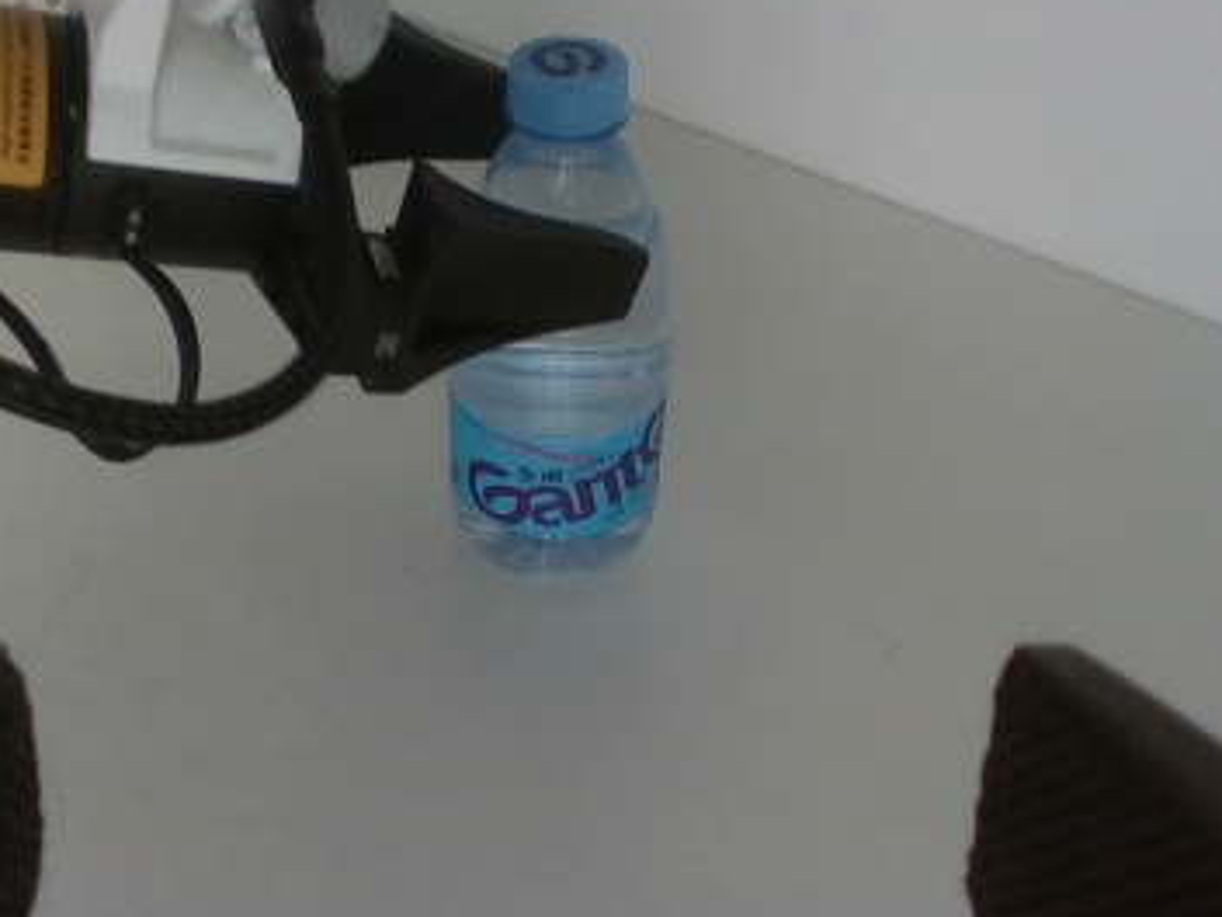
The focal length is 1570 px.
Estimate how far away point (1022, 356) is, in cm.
57.2
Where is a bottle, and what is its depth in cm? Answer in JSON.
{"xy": [557, 401], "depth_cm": 44.5}
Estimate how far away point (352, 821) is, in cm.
41.5
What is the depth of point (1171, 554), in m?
0.490
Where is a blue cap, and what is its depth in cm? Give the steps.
Position in the image: (564, 71)
Edges: (508, 88), (626, 88)
Span in the image = 626 - 508 = 118 px
Real span ~ 3.0 cm
Distance from the camera = focal length * real span / span in the image = 1570 * 3.0 / 118 = 39.9 cm
